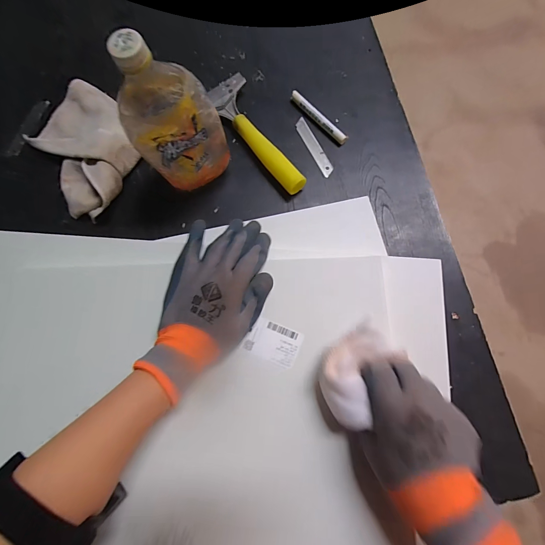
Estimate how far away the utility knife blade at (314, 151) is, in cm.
45.4
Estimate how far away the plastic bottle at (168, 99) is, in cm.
35.2
